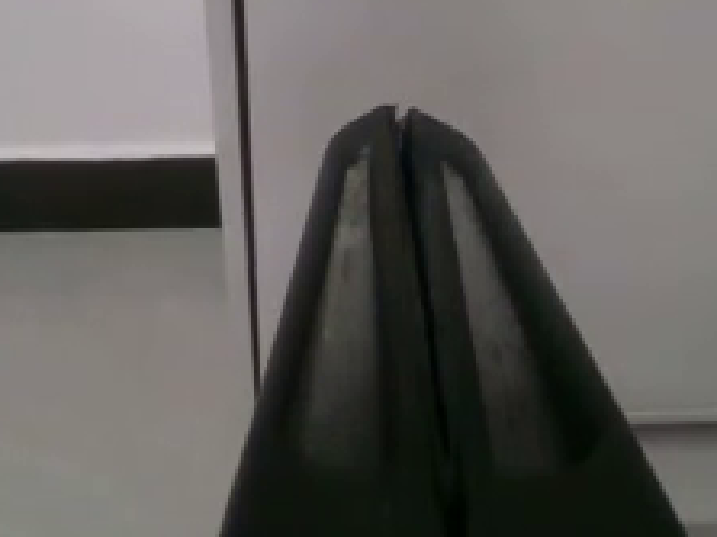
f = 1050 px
1. Point <194, 255> is how far from point <654, 287>? (in cm)
46.4
2. Point <702, 24> is how far from point <117, 72>? (in cm)
51.1
3. Point <159, 310> is how far from point <178, 168>? (in cm)
11.8
4. Tell me which of point <117, 72> and point <654, 287> is more distant from the lens.
point <117, 72>
5. So how far away from us is point <702, 24> in this picture? (in cm)
40.8
6. In this picture, how far from the camera is point <159, 310>? (in cm)
86.7
7. whats closer to the camera point <535, 178> or point <194, 255>
point <535, 178>
